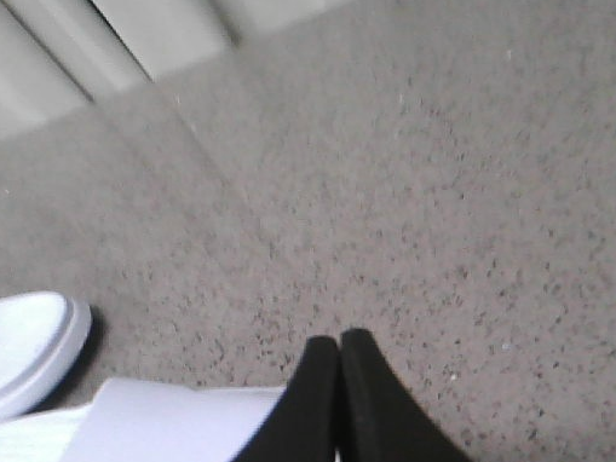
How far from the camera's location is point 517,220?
10.61 inches

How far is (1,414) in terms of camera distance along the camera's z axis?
0.31 meters

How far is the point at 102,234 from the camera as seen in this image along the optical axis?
1.428 ft

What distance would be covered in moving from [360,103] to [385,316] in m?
0.18

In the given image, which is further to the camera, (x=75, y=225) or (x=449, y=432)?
(x=75, y=225)

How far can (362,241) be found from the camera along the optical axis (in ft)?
1.01

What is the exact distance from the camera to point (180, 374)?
302mm

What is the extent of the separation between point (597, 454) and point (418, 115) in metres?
0.22

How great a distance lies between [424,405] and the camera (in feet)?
0.75

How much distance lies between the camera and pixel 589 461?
190 millimetres

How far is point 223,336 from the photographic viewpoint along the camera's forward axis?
30.7 cm

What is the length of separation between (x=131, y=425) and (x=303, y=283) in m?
0.11

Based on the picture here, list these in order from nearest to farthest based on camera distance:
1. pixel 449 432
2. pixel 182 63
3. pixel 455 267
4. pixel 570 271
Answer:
pixel 449 432 → pixel 570 271 → pixel 455 267 → pixel 182 63

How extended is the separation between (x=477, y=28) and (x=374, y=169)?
5.56 inches

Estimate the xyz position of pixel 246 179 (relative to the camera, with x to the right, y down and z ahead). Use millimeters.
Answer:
(-41, -35, 400)

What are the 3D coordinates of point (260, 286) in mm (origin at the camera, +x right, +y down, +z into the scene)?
(-25, 29, 320)

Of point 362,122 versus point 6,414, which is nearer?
point 6,414

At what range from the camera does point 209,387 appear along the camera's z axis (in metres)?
0.29

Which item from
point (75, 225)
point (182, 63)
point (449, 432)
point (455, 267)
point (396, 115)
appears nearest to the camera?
point (449, 432)

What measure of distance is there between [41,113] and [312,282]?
48.2 cm

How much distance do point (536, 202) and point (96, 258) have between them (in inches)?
11.42

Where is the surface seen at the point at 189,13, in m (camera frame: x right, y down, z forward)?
(-0.111, -0.205, 0.564)
